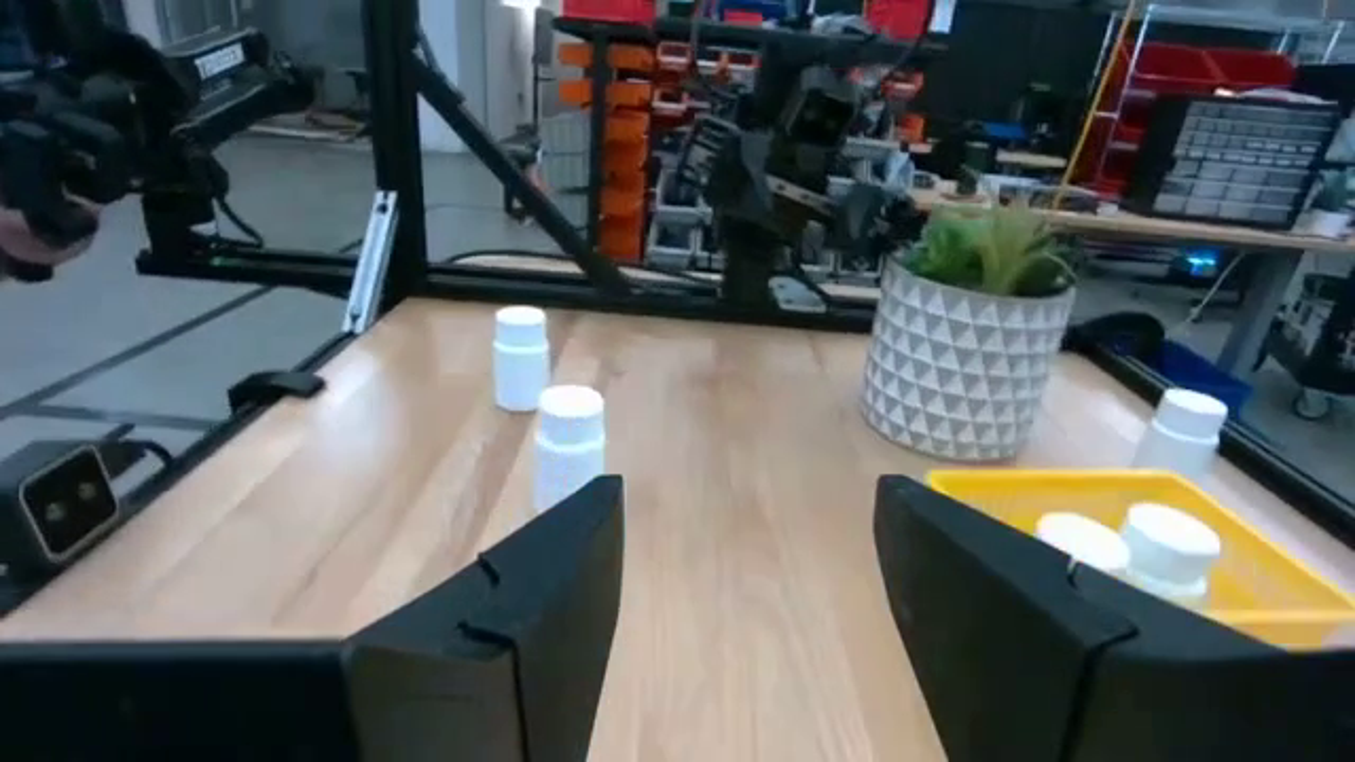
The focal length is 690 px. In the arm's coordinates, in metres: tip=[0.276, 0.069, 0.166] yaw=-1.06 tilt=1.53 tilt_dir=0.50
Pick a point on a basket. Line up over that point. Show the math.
Basket: pixel (1286, 585)
Spot straight below the gripper: below the image
Offset right in the image ~ 0.279 m
Offset up in the image ~ 0.160 m
Image right, in the arm's axes = (cos(yaw), sin(yaw)) = (cos(-1.06), sin(-1.06)) = (0.489, -0.872)
Image up, in the arm's axes = (-sin(yaw), cos(yaw)) = (0.872, 0.489)
Move = offset right * image right + offset up * image up = 0.279 * (0.489, -0.872) + 0.160 * (0.872, 0.489) = (0.276, -0.165) m
Goal = tip + move = (0.276, 0.069) + (0.276, -0.165) = (0.552, -0.096) m
Length of the move = sqrt(0.276**2 + (-0.165)**2) = 0.322 m
Lined up before the move (within 0.02 m)? 0.322 >= 0.02, so no
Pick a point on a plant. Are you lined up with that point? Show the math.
Plant: pixel (989, 252)
Spot straight below the gripper: below the image
Offset right in the image ~ 0.198 m
Offset up in the image ~ 0.361 m
Image right, in the arm's axes = (cos(yaw), sin(yaw)) = (cos(-1.06), sin(-1.06)) = (0.489, -0.872)
Image up, in the arm's axes = (-sin(yaw), cos(yaw)) = (0.872, 0.489)
Move = offset right * image right + offset up * image up = 0.198 * (0.489, -0.872) + 0.361 * (0.872, 0.489) = (0.412, 0.004) m
Goal = tip + move = (0.276, 0.069) + (0.412, 0.004) = (0.688, 0.073) m
Length of the move = sqrt(0.412**2 + 0.004**2) = 0.412 m
Lined up (within 0.02 m)? 0.412 >= 0.02, so no
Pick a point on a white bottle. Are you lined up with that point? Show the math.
White bottle: pixel (519, 320)
Spot straight below the gripper: below the image
Offset right in the image ~ -0.122 m
Offset up in the image ~ 0.375 m
Image right, in the arm's axes = (cos(yaw), sin(yaw)) = (cos(-1.06), sin(-1.06)) = (0.489, -0.872)
Image up, in the arm's axes = (-sin(yaw), cos(yaw)) = (0.872, 0.489)
Move = offset right * image right + offset up * image up = -0.122 * (0.489, -0.872) + 0.375 * (0.872, 0.489) = (0.267, 0.290) m
Goal = tip + move = (0.276, 0.069) + (0.267, 0.290) = (0.543, 0.359) m
Length of the move = sqrt(0.267**2 + 0.290**2) = 0.394 m
Lined up (within 0.02 m)? 0.394 >= 0.02, so no
